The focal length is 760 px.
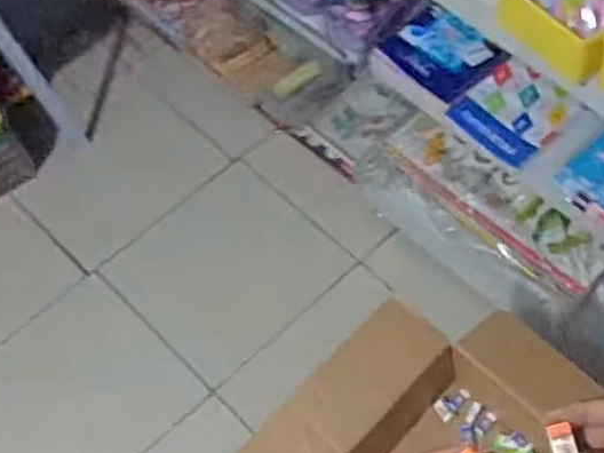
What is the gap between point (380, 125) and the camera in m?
1.620

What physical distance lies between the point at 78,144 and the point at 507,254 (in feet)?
3.473

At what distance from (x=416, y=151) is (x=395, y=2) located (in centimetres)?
26.8

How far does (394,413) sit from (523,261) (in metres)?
0.554

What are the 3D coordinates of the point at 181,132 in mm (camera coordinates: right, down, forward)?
(-262, -210, 1919)

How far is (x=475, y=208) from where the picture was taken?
1.370m

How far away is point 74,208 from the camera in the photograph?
1942mm

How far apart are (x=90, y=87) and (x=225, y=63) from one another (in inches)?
15.31

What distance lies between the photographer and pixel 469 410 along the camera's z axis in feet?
3.042

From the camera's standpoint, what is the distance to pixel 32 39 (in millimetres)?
1892

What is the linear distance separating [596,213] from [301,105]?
748 millimetres

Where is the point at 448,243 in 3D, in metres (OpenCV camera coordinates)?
(0.284, 0.031, 1.442)

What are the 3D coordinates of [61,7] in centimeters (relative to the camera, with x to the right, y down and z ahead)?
(-49.9, -46.3, 188.7)

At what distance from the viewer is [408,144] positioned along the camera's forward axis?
1453 mm

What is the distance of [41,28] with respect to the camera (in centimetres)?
188.7

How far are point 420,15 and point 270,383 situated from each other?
77.4 cm

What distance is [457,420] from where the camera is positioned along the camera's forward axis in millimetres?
932

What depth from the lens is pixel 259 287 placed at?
177.4cm
